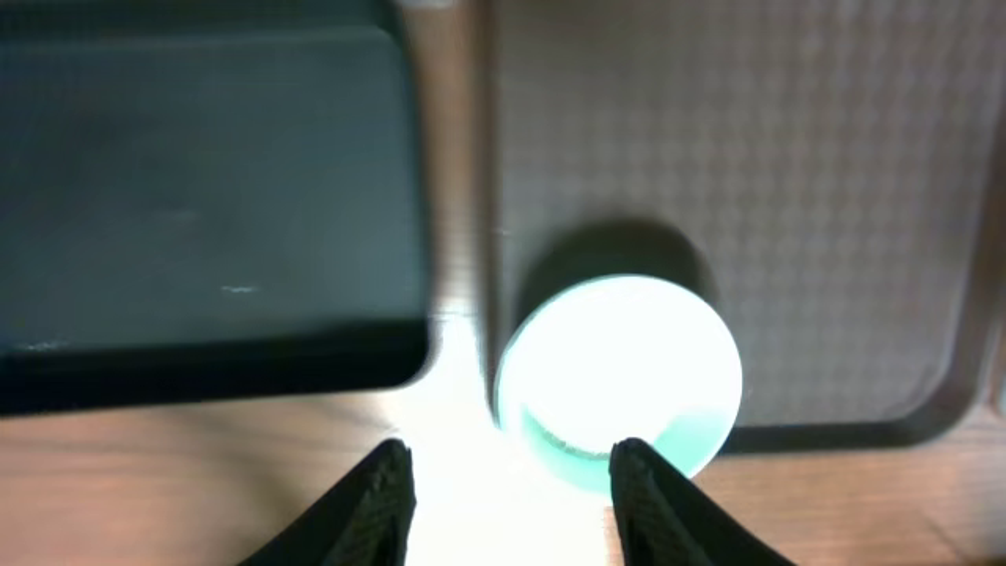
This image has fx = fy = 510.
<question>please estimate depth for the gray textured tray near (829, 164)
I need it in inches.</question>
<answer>10.9</answer>
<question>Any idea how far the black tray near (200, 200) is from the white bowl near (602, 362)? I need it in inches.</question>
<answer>9.1</answer>
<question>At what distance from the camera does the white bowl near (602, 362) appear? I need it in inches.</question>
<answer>11.1</answer>
